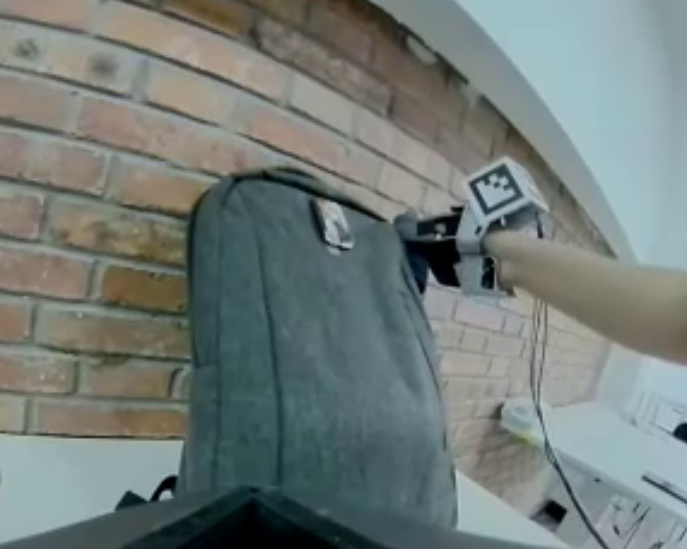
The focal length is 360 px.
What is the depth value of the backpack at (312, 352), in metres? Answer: Maybe 0.275 m.
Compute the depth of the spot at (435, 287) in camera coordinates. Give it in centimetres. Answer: It's 71.1 cm away.
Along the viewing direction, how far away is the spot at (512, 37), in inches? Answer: Estimated at 20.9 in.
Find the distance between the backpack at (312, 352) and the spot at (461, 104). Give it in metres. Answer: Estimated: 0.617 m.
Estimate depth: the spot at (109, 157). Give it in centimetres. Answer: It's roughly 33.0 cm from the lens.
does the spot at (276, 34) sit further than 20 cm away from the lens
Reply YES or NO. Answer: YES
